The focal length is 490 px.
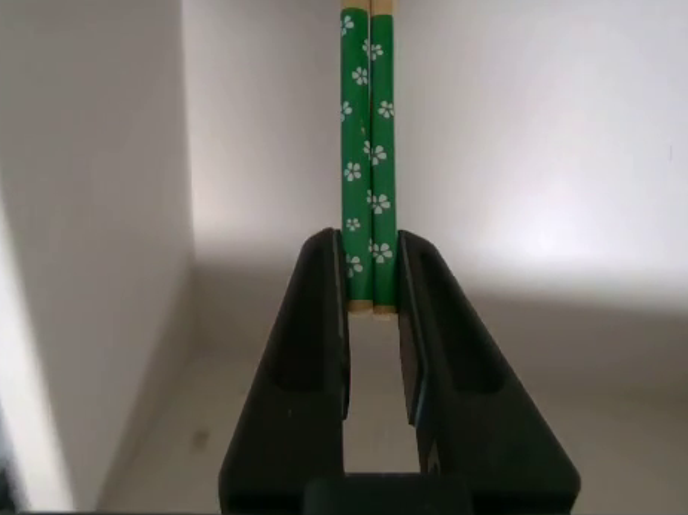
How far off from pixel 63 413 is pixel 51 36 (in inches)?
4.92

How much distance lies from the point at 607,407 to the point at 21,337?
11.28 inches

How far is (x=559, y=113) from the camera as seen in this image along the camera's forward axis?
242 millimetres

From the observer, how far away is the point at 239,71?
235 mm

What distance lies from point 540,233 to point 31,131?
0.240m

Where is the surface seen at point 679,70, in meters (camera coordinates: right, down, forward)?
(0.157, -0.088, 0.229)

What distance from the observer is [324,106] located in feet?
0.791

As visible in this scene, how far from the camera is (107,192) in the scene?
7.18 inches

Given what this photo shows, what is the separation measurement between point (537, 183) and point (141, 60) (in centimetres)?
19.9

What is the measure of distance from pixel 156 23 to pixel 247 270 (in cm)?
13.8

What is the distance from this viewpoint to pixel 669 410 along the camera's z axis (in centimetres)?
27.7

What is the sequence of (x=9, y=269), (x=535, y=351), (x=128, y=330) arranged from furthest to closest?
(x=535, y=351) > (x=128, y=330) > (x=9, y=269)

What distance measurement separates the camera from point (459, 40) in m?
0.229

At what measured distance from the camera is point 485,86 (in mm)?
238

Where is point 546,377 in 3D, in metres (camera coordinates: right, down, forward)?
(0.125, 0.075, 0.304)

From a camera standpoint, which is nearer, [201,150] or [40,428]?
[40,428]

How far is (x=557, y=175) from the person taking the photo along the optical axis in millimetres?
256

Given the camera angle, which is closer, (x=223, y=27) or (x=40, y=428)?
(x=40, y=428)

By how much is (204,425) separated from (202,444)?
0.011 metres

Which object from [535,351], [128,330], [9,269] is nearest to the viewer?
[9,269]

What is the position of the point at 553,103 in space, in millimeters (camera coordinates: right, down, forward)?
(103, -76, 240)

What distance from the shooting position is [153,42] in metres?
0.202

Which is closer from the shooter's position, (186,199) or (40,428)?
(40,428)
